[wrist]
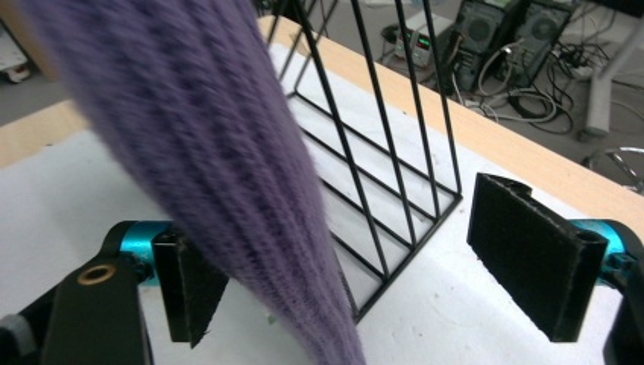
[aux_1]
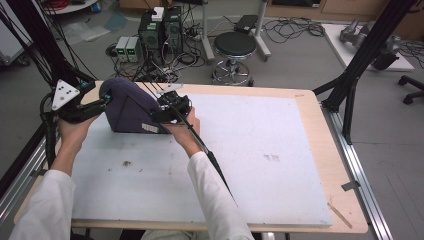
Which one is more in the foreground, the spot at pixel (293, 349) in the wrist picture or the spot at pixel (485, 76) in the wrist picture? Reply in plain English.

Going with the spot at pixel (293, 349) in the wrist picture.

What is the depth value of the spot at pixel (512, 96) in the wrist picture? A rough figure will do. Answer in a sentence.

It's about 1392 millimetres away.

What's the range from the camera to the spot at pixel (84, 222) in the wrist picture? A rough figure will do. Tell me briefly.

Approximately 241 millimetres.

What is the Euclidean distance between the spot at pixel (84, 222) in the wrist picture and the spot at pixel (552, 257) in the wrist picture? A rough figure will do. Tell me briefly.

roughly 283 millimetres

